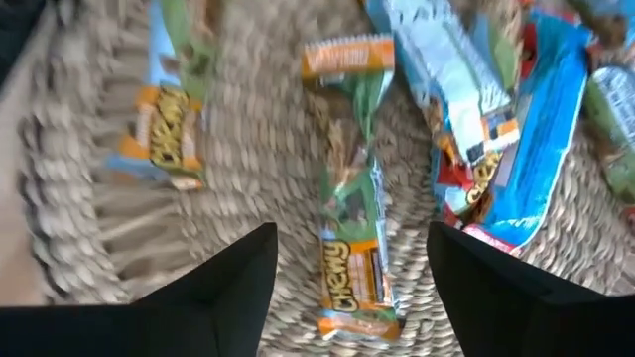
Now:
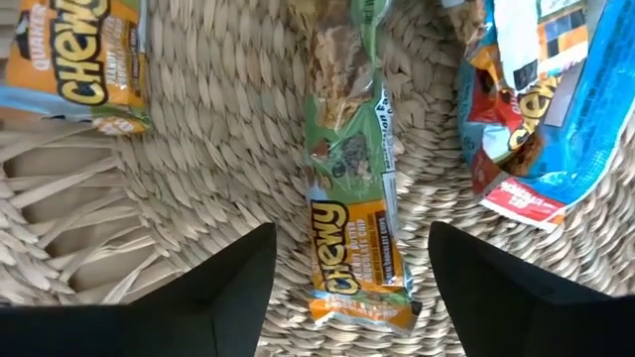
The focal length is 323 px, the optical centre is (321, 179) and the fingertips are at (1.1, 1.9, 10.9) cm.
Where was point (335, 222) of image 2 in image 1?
[340, 256]
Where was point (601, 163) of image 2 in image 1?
[538, 214]
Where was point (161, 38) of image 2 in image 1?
[216, 119]
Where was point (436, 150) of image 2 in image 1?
[417, 202]
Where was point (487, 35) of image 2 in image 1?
[445, 126]
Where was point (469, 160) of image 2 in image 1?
[440, 210]
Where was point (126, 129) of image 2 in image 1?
[190, 185]
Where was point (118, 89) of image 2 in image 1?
[188, 158]
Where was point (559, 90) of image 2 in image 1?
[501, 162]
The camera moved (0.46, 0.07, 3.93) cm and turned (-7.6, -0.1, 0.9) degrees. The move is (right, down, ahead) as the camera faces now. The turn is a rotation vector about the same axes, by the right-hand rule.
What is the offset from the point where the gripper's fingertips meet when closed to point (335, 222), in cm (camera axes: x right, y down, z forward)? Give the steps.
Match in image 1: (340, 256)
Lens distortion: small
With the camera's turn undone = (340, 256) rotated by (7.6, 0.1, -0.9) degrees = (341, 212)
Parallax in y = 212 - 222 = -10 px
Pixels from centre = 212 - 179 = 33 px
Depth = (focal length × move down - pixels from centre × move ahead) / parallax = (323 × 0.07 - 33 × 3.93) / (-10) = (22.61 - 129.69) / (-10) = -107.08 / (-10) = 10.7 cm
Right of the camera = (x - centre x) × depth / focal length = (335 - 321) × 10.7 / 323 = 0.5 cm
Down from the camera = (y - centre y) × depth / focal length = (222 - 179) × 10.7 / 323 = 1.4 cm
Offset = (right, down, depth) - fingertips = (0.5, 1.4, 10.7) - (1.1, 1.9, 10.9) = (-0.6, -0.5, -0.2) cm
Between the fingers? yes
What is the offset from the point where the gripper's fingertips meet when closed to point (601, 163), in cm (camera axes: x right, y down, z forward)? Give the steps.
Match in image 1: (538, 214)
Lens distortion: small
With the camera's turn undone = (538, 214) rotated by (7.6, 0.1, -0.9) degrees = (538, 168)
Parallax in x = 538 - 601 = -63 px
Pixels from centre = 538 - 321 = 217 px
Depth = (focal length × move right - pixels from centre × move ahead) / parallax = (323 × 0.46 - 217 × 3.93) / (-63) = (148.58 - 852.81) / (-63) = -704.23 / (-63) = 11.2 cm
Right of the camera = (x - centre x) × depth / focal length = (601 - 321) × 11.2 / 323 = 9.7 cm
Down from the camera = (y - centre y) × depth / focal length = (163 - 179) × 11.2 / 323 = -0.6 cm
Offset = (right, down, depth) - fingertips = (9.7, -0.6, 11.2) - (1.1, 1.9, 10.9) = (8.6, -2.5, 0.3) cm
Between the fingers? no
